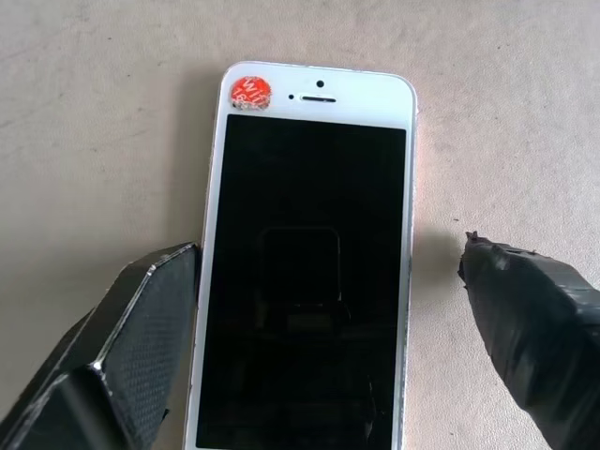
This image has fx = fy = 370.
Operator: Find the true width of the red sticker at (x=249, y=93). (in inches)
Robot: 0.5 inches
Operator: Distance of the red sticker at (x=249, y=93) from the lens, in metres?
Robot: 0.105 metres
